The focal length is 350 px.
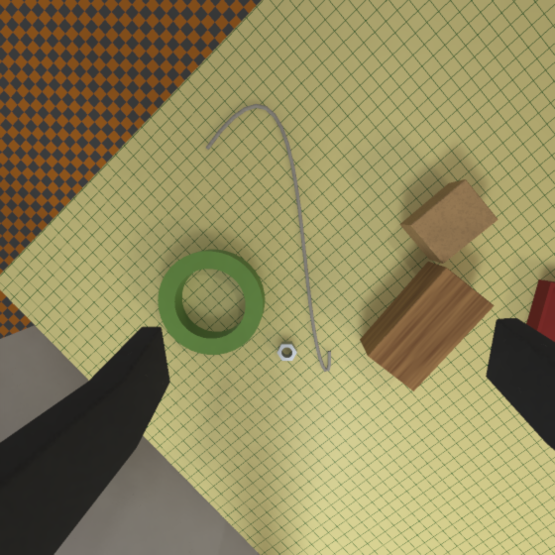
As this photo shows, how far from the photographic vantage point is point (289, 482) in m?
0.43

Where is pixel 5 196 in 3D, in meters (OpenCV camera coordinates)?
(-0.902, -0.268, 1.175)

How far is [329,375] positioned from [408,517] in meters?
0.20

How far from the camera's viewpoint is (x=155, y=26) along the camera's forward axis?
105.9 cm

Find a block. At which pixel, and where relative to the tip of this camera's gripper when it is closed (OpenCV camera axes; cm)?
(424, 324), offset (12.6, 2.3, 23.6)

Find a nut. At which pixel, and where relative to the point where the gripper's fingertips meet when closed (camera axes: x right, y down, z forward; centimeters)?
[282,354], offset (-0.8, 6.5, 29.6)

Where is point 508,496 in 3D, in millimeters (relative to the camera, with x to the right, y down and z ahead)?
(270, 255, 414)

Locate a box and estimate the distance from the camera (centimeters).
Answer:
(449,221), 33.1 centimeters

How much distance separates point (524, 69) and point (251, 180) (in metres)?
0.28

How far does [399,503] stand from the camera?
42.5cm

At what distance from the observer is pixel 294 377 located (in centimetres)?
40.8

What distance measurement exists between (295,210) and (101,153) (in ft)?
3.30

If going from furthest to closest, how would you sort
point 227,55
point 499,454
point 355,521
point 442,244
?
1. point 355,521
2. point 499,454
3. point 227,55
4. point 442,244

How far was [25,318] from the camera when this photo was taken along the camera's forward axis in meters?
1.24

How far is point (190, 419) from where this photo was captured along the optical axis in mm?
425

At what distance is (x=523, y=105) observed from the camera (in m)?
0.35

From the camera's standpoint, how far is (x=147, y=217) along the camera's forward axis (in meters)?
0.39

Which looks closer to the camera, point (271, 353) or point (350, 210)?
point (350, 210)

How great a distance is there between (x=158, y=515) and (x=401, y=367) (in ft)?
1.81
